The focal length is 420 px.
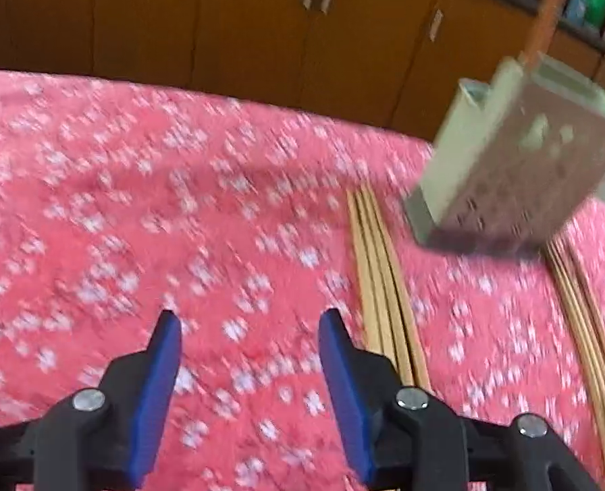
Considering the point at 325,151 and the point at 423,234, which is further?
the point at 325,151

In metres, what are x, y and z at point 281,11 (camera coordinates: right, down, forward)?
(-0.050, -0.759, 1.199)

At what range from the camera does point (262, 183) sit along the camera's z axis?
28.6cm

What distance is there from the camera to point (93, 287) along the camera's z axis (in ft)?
0.642

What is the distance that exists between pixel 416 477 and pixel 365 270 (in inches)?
7.62

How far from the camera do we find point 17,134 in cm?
25.4

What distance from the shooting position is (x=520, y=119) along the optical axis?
205 mm

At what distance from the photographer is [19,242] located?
7.77 inches

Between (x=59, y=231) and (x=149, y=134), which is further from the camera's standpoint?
(x=149, y=134)

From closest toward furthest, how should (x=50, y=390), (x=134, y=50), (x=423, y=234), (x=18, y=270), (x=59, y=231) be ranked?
(x=50, y=390) < (x=18, y=270) < (x=59, y=231) < (x=423, y=234) < (x=134, y=50)

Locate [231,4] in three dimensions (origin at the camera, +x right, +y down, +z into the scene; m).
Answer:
(-0.214, -0.783, 1.170)

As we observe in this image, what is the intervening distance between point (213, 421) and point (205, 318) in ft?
0.180

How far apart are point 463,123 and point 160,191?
7.86 inches

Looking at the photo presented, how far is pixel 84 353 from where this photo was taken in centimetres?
17.1

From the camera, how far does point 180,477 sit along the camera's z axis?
5.85 inches

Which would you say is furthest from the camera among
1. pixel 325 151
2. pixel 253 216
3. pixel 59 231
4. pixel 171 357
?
pixel 325 151

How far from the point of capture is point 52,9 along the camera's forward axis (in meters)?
1.103

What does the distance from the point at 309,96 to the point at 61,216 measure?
1.340 m

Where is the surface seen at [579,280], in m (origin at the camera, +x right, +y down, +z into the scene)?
(0.254, 0.035, 0.316)

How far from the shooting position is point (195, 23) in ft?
3.980

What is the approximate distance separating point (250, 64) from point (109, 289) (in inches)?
51.80

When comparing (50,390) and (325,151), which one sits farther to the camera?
(325,151)

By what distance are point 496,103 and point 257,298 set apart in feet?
0.568
